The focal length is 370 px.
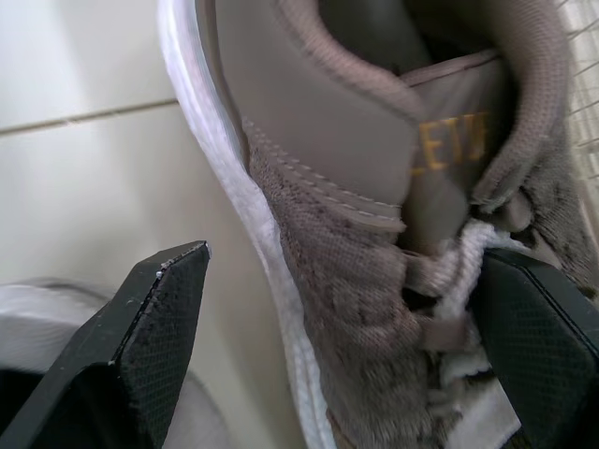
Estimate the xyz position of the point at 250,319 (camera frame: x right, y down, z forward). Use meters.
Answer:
(-0.020, 0.037, 0.140)

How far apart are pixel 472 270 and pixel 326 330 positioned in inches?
1.44

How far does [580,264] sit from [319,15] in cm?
8.8

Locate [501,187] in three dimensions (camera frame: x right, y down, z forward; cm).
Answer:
(4.4, -0.7, 8.0)

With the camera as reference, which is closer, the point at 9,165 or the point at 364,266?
the point at 364,266

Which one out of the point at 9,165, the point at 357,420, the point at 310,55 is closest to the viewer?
the point at 310,55

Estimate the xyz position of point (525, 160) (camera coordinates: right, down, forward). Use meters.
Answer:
(0.047, -0.013, 0.076)

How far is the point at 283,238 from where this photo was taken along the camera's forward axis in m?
0.09

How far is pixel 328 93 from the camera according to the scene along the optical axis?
0.07 m

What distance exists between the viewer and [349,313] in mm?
82

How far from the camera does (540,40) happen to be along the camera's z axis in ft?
0.24

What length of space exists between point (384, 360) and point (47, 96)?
0.15 meters

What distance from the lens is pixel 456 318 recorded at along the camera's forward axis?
0.08 m

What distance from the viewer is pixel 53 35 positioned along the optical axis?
14.5cm

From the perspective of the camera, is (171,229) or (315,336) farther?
(171,229)

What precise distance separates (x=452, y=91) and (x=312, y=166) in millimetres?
33

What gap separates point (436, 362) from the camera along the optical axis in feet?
0.28

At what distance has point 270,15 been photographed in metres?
0.07

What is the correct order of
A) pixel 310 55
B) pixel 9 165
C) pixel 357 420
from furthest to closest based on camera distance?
pixel 9 165 > pixel 357 420 > pixel 310 55

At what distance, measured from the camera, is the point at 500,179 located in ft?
0.26

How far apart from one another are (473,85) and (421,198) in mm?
26

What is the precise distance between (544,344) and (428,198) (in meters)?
0.04
